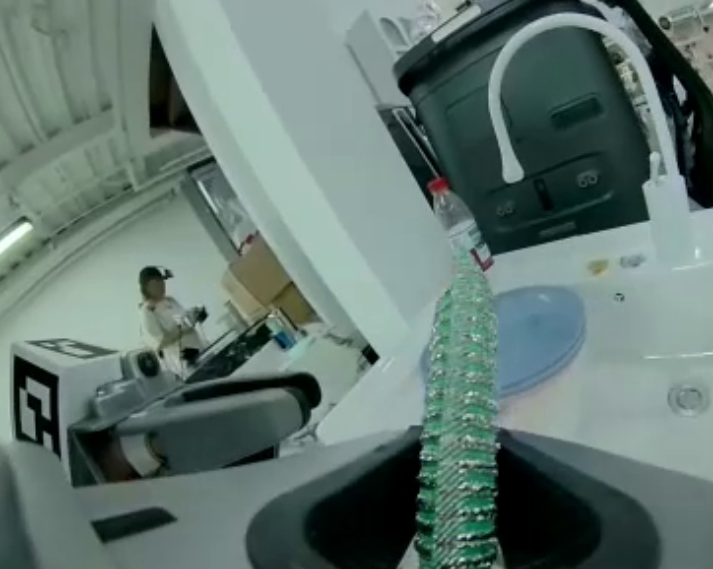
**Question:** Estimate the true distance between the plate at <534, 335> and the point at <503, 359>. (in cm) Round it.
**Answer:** roughly 6 cm

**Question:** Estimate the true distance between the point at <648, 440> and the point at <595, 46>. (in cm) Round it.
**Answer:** roughly 78 cm

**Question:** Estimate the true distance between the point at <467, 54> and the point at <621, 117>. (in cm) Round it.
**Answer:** roughly 40 cm

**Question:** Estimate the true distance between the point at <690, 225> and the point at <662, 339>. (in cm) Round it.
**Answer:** roughly 17 cm

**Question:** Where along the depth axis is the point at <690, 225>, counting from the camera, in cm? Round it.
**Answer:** Depth: 22 cm.

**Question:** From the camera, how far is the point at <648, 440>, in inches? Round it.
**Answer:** The camera is 6 in from the point at <648, 440>.

